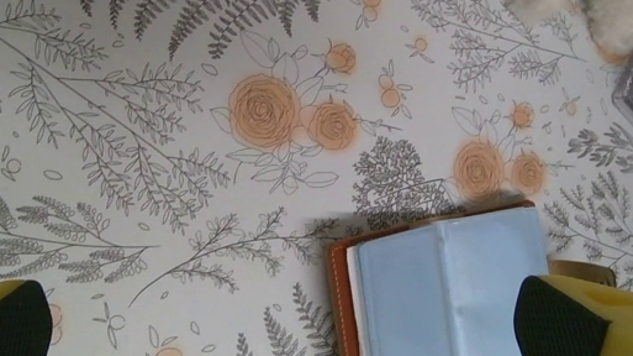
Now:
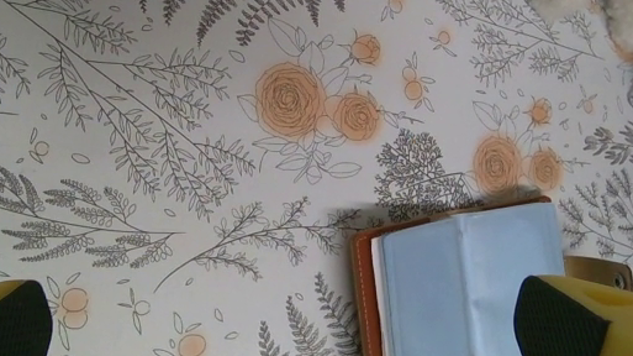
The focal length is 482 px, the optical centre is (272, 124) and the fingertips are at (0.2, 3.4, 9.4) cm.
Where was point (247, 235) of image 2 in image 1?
[222, 247]
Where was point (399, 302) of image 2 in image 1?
[377, 310]
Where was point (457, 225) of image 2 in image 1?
[437, 232]
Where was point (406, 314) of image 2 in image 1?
[385, 323]
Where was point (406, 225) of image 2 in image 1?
[384, 233]
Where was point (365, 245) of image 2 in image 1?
[341, 254]
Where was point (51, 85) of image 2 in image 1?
[22, 103]
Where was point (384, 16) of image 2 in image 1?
[359, 25]
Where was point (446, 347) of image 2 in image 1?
out of view
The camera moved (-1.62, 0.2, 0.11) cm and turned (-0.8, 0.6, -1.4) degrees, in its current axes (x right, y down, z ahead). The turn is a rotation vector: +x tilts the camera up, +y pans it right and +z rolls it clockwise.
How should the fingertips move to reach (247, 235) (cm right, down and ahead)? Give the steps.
In image 1: (222, 247)
Lens distortion: small
Corrected for the turn = (222, 247) rotated by (0.8, -0.6, 1.4) degrees = (214, 239)
Disparity in x = 214 − 247 = -33 px
Pixels from centre = 214 − 272 = -58 px
Depth = (focal length × move right − pixels from centre × move ahead) / disparity = (482 × (-1.62) − (-58) × 0.11) / (-33) = (-780.84 − (-6.38)) / (-33) = -774.46 / (-33) = 23.5 cm
Right of the camera = (x − centre x) × depth / focal length = (247 − 272) × 23.5 / 482 = -1.2 cm
Down from the camera = (y − centre y) × depth / focal length = (235 − 124) × 23.5 / 482 = 5.4 cm
Offset = (right, down, depth) − fingertips = (-1.2, 5.4, 23.5) − (0.2, 3.4, 9.4) = (-1.4, 2.0, 14.1) cm
Between the fingers? no
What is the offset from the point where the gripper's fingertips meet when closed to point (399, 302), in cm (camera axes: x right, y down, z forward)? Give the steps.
In image 1: (377, 310)
Lens distortion: small
Corrected for the turn = (377, 310) rotated by (0.8, -0.6, 1.4) degrees = (367, 304)
Disparity in x = 367 − 399 = -32 px
Pixels from centre = 367 − 272 = 95 px
Depth = (focal length × move right − pixels from centre × move ahead) / disparity = (482 × (-1.62) − 95 × 0.11) / (-32) = (-780.84 − 10.45) / (-32) = -791.29 / (-32) = 24.7 cm
Right of the camera = (x − centre x) × depth / focal length = (399 − 272) × 24.7 / 482 = 6.5 cm
Down from the camera = (y − centre y) × depth / focal length = (302 − 124) × 24.7 / 482 = 9.1 cm
Offset = (right, down, depth) − fingertips = (6.5, 9.1, 24.7) − (0.2, 3.4, 9.4) = (6.3, 5.7, 15.3) cm
Between the fingers? no
